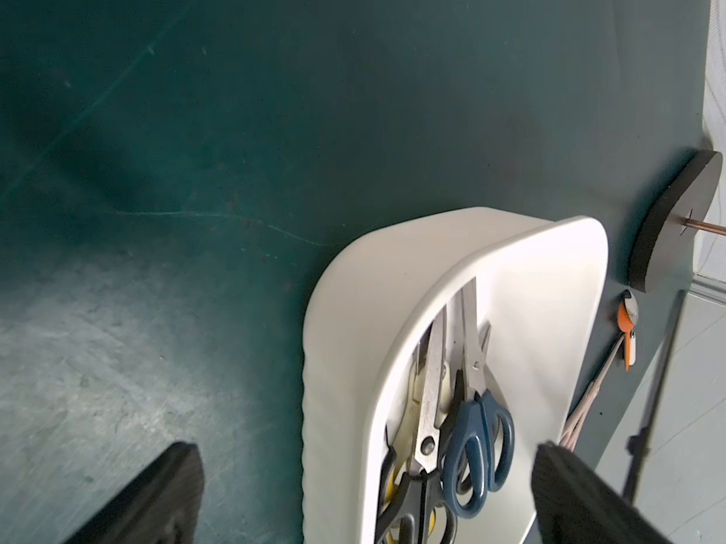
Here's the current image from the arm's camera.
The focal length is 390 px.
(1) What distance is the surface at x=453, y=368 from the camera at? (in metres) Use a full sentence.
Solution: Relative to the camera, the surface at x=453, y=368 sits at a depth of 0.247 m.
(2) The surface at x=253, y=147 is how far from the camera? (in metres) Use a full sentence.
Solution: Along the camera's viewing axis, the surface at x=253, y=147 is 0.132 m out.
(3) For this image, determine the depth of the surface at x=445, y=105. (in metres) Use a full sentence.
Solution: Along the camera's viewing axis, the surface at x=445, y=105 is 0.181 m out.
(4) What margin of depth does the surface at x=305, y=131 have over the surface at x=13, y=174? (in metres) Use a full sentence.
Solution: Behind the surface at x=13, y=174, at a greater camera distance, sits the surface at x=305, y=131, by 0.044 m.
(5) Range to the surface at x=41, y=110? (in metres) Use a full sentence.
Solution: The depth of the surface at x=41, y=110 is 0.096 m.
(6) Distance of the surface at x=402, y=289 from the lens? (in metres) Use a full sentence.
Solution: The picture puts the surface at x=402, y=289 at a depth of 0.133 m.
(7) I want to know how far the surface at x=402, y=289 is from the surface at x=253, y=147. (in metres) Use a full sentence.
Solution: distance from the surface at x=402, y=289 to the surface at x=253, y=147 is roughly 0.068 m
